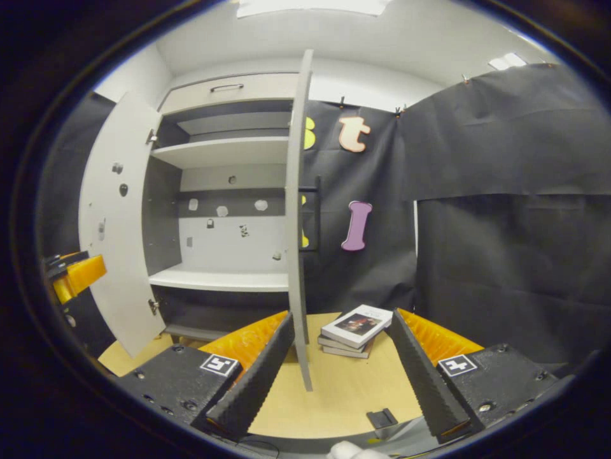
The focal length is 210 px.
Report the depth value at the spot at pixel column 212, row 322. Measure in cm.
Approximately 62.6 centimeters.
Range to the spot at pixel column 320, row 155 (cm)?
The spot at pixel column 320, row 155 sits about 101.9 centimeters away.
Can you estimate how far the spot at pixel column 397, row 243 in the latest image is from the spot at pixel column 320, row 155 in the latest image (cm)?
Best guess: 70.5 centimeters.
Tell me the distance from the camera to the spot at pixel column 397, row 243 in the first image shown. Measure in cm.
Looks like 107.8 centimeters.
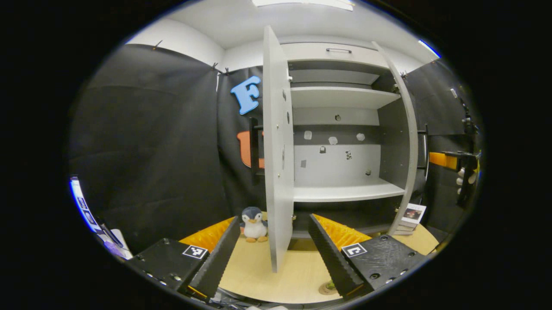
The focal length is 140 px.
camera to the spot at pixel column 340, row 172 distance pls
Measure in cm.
Around 65.4 centimeters.
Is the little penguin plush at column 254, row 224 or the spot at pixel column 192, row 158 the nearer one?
Going with the little penguin plush at column 254, row 224.
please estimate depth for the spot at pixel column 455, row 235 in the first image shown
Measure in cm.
Estimated at 71.4 centimeters.
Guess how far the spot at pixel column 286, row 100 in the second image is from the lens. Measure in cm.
Maybe 32.3 centimeters.
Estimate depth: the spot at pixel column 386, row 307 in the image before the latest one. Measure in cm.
108.5 centimeters, roughly.
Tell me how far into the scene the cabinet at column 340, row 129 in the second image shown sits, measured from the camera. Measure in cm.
About 63.4 centimeters.
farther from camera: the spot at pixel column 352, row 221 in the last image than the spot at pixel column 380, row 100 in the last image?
Yes.
